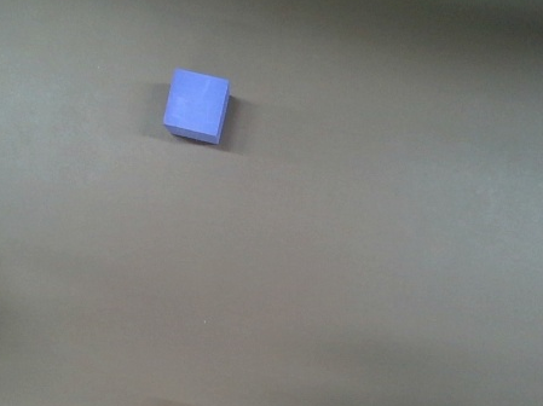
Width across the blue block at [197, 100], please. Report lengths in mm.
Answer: 61 millimetres
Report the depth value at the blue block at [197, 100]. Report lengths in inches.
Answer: 19.4 inches
